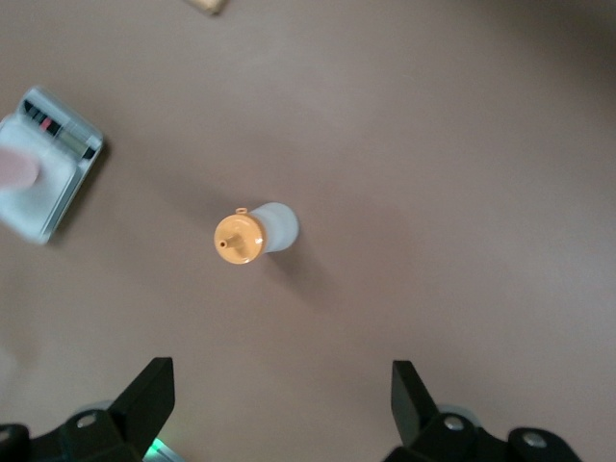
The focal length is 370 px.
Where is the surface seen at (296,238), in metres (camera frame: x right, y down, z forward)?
(-0.019, 0.008, 0.544)

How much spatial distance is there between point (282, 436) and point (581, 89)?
0.645 metres

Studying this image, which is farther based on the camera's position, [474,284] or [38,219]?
[38,219]

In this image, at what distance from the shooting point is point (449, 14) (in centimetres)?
48.0

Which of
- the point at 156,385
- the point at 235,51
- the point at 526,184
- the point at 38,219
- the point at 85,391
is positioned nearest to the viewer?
the point at 156,385

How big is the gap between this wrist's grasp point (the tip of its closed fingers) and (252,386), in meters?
0.462

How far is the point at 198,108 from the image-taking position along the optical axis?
547mm

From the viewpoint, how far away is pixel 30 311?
0.631 m

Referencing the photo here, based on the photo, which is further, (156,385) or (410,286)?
(410,286)

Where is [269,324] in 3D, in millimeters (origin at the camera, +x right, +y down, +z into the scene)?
(-61, 140, 566)

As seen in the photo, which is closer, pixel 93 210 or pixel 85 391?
pixel 93 210

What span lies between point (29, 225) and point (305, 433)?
53.7cm

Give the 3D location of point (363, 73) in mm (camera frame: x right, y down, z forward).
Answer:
(72, -216, 505)

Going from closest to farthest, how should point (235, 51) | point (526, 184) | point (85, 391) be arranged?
point (526, 184), point (235, 51), point (85, 391)

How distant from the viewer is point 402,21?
1.606ft

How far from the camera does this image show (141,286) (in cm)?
59.3

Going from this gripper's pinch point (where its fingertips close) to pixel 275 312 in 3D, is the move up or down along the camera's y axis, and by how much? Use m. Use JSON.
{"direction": "down", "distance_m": 0.061}

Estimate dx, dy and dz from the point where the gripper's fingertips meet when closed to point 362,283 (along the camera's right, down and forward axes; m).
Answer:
(0.086, 0.014, 0.373)

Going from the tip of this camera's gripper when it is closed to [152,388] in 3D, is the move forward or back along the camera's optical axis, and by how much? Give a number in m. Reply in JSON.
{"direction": "back", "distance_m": 0.034}

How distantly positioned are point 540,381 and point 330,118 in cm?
46.8

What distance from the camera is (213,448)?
23.81 inches

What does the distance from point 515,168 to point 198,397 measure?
0.582 metres

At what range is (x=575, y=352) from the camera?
50.2 cm

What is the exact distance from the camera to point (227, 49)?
0.530 m

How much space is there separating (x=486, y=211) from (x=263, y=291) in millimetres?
335

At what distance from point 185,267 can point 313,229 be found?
210 mm

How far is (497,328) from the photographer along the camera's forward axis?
51.4 cm
